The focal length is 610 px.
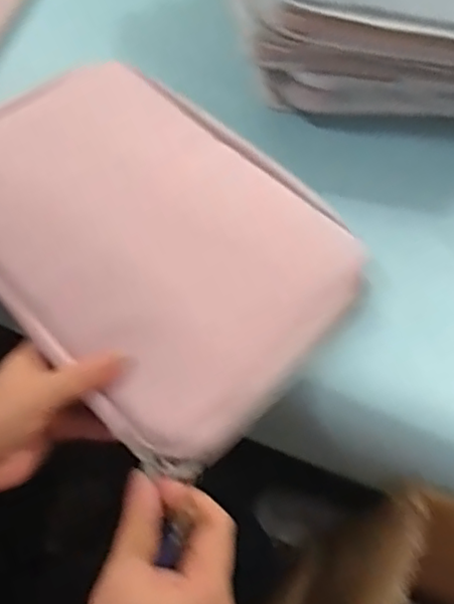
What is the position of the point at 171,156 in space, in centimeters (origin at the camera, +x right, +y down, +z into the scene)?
(-4.2, -10.8, 43.5)

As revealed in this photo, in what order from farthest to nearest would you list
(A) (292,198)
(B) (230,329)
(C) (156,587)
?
1. (A) (292,198)
2. (B) (230,329)
3. (C) (156,587)

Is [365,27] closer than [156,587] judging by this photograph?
No

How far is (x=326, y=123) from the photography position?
0.565 m

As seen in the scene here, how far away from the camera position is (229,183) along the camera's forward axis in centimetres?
44.0

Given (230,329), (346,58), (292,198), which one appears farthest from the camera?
(346,58)

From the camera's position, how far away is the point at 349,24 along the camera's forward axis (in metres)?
0.487

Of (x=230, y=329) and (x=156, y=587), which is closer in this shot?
(x=156, y=587)

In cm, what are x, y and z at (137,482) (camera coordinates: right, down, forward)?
(-5.7, 10.9, 37.9)

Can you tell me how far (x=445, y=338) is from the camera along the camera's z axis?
49.9 centimetres

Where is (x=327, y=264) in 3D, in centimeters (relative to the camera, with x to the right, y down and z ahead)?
(6.7, -2.8, 43.8)

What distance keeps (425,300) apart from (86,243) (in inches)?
10.66

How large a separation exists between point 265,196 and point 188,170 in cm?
5.9

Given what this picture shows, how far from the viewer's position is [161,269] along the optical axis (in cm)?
40.3

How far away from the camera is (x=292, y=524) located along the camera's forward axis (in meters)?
0.934

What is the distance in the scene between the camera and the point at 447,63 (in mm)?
509

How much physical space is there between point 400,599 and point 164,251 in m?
0.256

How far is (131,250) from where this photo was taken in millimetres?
404

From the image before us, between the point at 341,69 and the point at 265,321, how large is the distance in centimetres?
24.6

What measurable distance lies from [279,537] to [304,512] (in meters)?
0.055

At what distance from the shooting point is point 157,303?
1.294ft

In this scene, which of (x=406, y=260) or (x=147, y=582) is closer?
(x=147, y=582)

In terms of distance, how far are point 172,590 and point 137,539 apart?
0.033 meters
